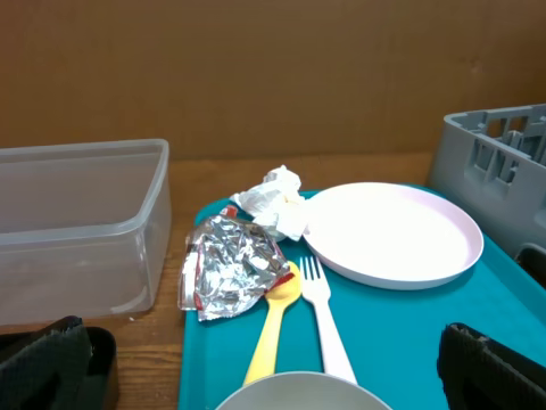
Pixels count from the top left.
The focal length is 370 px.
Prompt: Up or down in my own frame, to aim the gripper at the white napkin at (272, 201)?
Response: down

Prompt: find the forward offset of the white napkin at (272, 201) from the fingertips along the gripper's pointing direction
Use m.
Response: 0.273

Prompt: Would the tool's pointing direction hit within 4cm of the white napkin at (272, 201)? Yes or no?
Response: no

